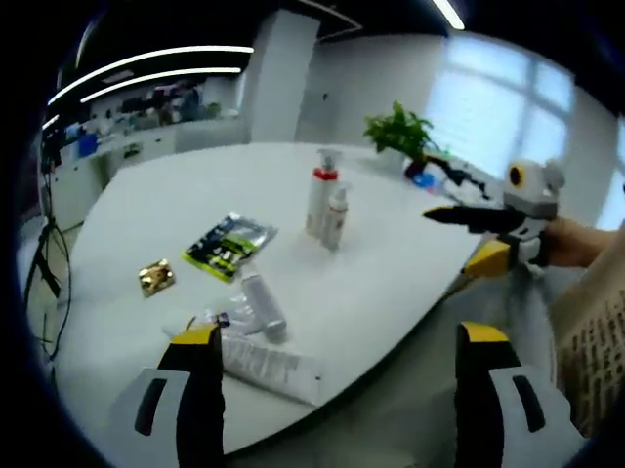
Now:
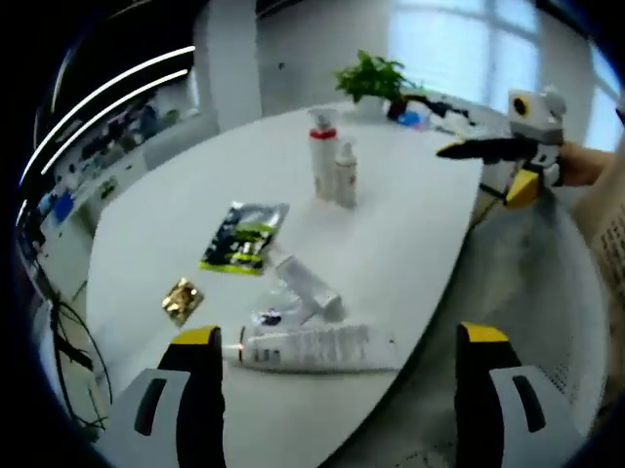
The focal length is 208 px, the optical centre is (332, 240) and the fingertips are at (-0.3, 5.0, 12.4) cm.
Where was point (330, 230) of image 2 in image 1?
[306, 265]
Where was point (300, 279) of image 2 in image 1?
[259, 297]
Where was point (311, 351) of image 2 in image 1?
[241, 358]
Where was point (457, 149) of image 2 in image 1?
[444, 213]
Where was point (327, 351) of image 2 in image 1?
[254, 364]
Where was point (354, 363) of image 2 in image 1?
[275, 383]
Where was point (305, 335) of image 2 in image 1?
[241, 343]
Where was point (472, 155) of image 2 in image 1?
[458, 222]
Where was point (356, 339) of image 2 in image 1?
[284, 364]
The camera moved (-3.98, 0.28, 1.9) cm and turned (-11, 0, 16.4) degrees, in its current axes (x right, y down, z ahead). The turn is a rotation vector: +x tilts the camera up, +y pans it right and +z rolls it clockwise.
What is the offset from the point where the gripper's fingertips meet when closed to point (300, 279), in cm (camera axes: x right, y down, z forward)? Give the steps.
In image 1: (259, 297)
Lens distortion: too large to triangulate
Estimated depth ≈ 23.0 cm
Right of the camera ≈ -3.7 cm
Down from the camera ≈ 4.4 cm
Offset = (right, down, depth) - fingertips = (-3.7, 4.4, 23.0) - (-0.3, 5.0, 12.4) = (-3.4, -0.6, 10.6) cm
Would closing now pinch that exact spot? no
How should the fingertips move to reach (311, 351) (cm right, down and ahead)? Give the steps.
In image 1: (241, 358)
Lens distortion: too large to triangulate
Estimated depth ≈ 17.5 cm
Right of the camera ≈ -2.0 cm
Down from the camera ≈ 10.5 cm
Offset = (right, down, depth) - fingertips = (-2.0, 10.5, 17.5) - (-0.3, 5.0, 12.4) = (-1.7, 5.5, 5.1) cm
Would closing now pinch that exact spot? no
